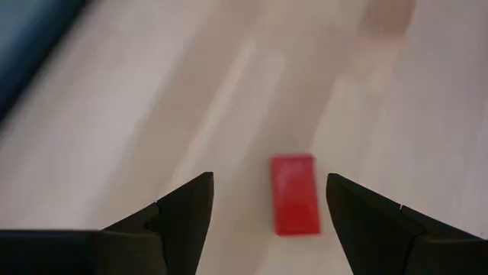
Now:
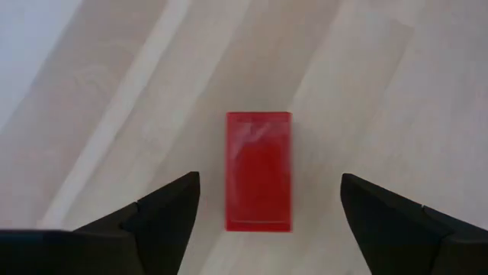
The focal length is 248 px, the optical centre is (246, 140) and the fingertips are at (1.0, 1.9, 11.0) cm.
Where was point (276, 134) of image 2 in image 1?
[304, 172]
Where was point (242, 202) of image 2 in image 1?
[286, 217]
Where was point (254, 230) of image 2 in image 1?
[296, 234]
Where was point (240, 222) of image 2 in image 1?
[286, 230]
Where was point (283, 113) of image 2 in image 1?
[307, 158]
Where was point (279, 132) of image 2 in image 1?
[306, 170]
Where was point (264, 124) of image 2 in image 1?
[296, 165]
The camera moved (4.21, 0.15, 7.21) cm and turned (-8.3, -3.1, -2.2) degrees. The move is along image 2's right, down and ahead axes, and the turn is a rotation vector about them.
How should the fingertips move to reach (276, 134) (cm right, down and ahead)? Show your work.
In image 1: (304, 172)
Lens distortion: small
With the camera's turn undone = (304, 172) rotated by (8.3, 3.1, 2.2) degrees = (317, 139)
Disparity in x = 317 − 276 = 41 px
Pixels from centre = 317 − 246 = 71 px
Depth = (focal length × move right − pixels from centre × move ahead) ÷ disparity = (248 × 4.21 − 71 × 7.21) ÷ 41 = (1044.08 − 511.91) ÷ 41 = 532.17 ÷ 41 = 13.0 cm
Right of the camera = (x − centre x) × depth ÷ focal length = (276 − 246) × 13.0 ÷ 248 = 1.6 cm
Down from the camera = (y − centre y) × depth ÷ focal length = (134 − 140) × 13.0 ÷ 248 = -0.3 cm
From the fingertips = (right, down, depth) − fingertips = (1.6, -0.3, 13.0) − (1.0, 1.9, 11.0) = (0.6, -2.2, 2.0) cm
Between the fingers? no
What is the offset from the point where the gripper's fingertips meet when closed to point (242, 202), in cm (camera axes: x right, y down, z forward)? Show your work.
In image 1: (286, 217)
Lens distortion: small
With the camera's turn undone = (286, 217) rotated by (8.3, 3.1, 2.2) degrees = (296, 181)
Disparity in x = 296 − 242 = 54 px
Pixels from centre = 296 − 246 = 50 px
Depth = (focal length × move right − pixels from centre × move ahead) ÷ disparity = (248 × 4.21 − 50 × 7.21) ÷ 54 = (1044.08 − 360.5) ÷ 54 = 683.58 ÷ 54 = 12.7 cm
Right of the camera = (x − centre x) × depth ÷ focal length = (242 − 246) × 12.7 ÷ 248 = -0.2 cm
Down from the camera = (y − centre y) × depth ÷ focal length = (202 − 140) × 12.7 ÷ 248 = 3.2 cm
From the fingertips = (right, down, depth) − fingertips = (-0.2, 3.2, 12.7) − (1.0, 1.9, 11.0) = (-1.2, 1.3, 1.7) cm
Between the fingers? maybe
